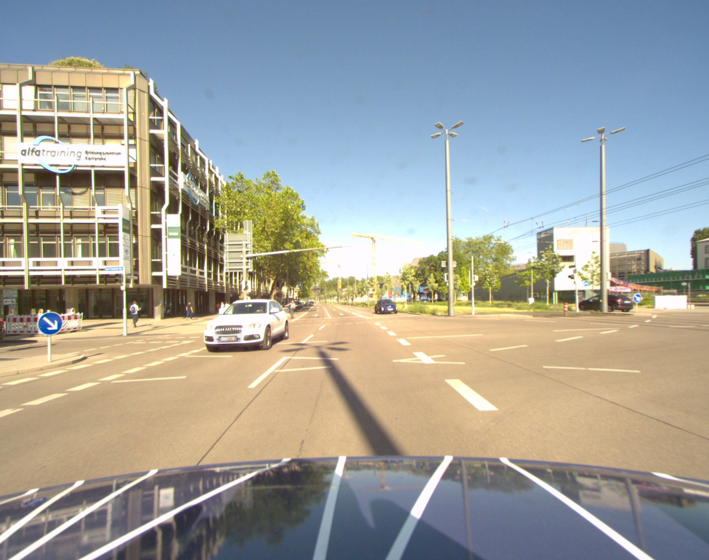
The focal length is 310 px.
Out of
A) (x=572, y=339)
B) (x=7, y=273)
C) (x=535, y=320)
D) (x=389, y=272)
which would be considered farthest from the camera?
(x=389, y=272)

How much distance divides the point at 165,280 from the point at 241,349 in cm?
2126

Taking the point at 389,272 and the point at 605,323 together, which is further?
the point at 389,272

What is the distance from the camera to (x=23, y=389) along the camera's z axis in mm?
5876

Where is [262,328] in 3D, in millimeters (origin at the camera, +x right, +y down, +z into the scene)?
(-2776, 1494, 9277)

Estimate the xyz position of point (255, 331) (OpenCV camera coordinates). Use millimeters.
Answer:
(-2918, 1536, 9048)

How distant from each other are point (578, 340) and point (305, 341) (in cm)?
950

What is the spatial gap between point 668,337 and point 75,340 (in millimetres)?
24869

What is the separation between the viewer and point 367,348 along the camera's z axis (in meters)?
9.97

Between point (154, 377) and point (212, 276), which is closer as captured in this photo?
point (154, 377)

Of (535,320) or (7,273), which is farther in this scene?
(7,273)

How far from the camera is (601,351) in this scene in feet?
27.9

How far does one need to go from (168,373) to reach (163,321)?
20925 millimetres

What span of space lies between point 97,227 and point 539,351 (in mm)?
29942

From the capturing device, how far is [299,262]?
4755 centimetres

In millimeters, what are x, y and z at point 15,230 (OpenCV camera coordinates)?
(-26808, -3852, 24038)

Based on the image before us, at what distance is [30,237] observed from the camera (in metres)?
24.2

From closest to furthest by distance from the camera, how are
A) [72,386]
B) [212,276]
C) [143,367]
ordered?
1. [72,386]
2. [143,367]
3. [212,276]

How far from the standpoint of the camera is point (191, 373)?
277 inches

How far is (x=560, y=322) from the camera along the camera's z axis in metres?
16.3

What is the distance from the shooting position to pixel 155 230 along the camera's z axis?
26565 millimetres

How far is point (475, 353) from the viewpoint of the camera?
872 cm

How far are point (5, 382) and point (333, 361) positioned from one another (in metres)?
7.28
